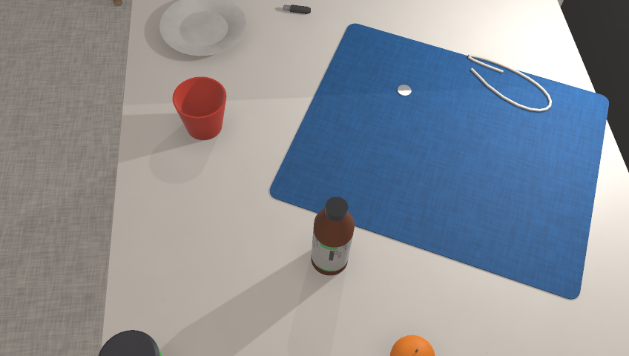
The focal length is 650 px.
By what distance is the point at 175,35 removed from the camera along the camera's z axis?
120.2cm

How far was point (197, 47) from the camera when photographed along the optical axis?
119.0 centimetres

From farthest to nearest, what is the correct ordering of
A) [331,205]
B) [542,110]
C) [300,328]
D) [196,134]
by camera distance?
[542,110]
[196,134]
[300,328]
[331,205]

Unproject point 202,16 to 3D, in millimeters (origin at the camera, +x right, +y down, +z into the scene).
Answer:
(-215, -308, 1238)

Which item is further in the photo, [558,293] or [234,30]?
[234,30]

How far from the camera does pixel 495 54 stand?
122.2 centimetres

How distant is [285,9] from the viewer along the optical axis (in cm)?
125.2

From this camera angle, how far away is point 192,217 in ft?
3.31

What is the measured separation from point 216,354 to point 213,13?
66.1 cm

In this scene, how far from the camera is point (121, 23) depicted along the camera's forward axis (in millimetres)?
2087

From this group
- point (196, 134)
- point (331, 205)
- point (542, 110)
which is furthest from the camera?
point (542, 110)

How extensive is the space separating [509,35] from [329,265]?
2.039 ft

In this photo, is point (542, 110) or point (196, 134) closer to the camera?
point (196, 134)

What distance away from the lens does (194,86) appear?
3.512 feet

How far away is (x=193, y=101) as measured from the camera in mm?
1091

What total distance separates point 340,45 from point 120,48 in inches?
41.60

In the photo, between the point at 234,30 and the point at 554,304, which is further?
the point at 234,30

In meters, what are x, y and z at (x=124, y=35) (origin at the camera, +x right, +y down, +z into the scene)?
(-0.604, -0.451, 2.058)

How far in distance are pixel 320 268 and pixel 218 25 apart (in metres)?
0.54

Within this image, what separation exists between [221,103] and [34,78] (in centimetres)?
112.7

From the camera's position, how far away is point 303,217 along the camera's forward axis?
1016 mm

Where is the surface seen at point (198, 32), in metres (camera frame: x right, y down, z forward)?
(-0.218, -0.273, 1.216)

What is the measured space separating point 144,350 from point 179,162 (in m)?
0.36
